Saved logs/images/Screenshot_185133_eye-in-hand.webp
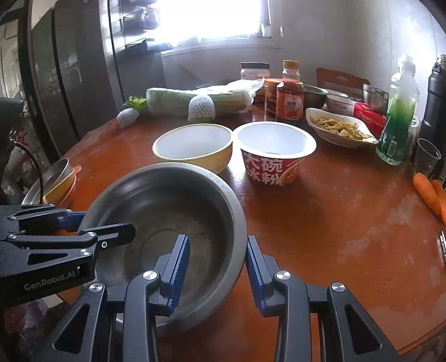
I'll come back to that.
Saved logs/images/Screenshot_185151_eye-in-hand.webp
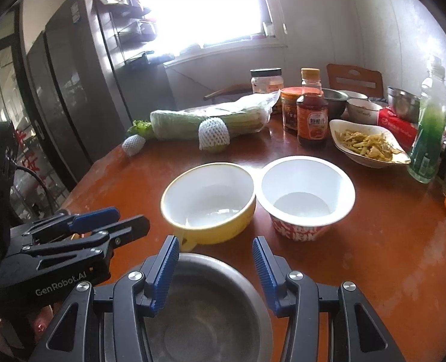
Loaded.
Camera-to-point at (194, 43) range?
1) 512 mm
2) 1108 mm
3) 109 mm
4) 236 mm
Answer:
2
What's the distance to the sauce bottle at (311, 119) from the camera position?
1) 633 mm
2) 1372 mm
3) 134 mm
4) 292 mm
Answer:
4
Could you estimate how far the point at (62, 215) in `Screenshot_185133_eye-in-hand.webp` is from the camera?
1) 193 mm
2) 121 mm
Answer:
2
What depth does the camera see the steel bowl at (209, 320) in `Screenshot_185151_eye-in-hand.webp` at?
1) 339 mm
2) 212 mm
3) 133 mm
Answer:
3
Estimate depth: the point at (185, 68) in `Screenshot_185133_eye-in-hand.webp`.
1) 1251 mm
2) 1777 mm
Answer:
1
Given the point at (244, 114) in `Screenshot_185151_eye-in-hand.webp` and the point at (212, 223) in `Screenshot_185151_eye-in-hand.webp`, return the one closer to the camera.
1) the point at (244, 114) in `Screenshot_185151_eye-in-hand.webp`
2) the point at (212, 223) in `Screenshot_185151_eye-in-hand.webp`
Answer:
2
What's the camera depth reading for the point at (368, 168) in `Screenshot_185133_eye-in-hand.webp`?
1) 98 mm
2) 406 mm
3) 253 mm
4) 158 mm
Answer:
3
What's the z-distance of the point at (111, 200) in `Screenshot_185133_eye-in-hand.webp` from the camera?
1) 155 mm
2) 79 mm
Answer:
1
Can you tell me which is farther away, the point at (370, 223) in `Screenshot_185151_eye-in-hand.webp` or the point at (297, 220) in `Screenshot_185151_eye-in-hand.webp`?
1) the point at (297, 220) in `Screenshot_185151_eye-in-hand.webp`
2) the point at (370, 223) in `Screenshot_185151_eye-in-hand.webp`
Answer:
2
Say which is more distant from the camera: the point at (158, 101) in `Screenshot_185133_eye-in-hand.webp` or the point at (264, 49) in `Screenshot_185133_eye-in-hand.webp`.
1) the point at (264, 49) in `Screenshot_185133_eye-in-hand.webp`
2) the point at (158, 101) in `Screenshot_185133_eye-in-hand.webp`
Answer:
1
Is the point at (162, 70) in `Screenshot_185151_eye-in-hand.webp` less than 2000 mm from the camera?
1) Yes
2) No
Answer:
1
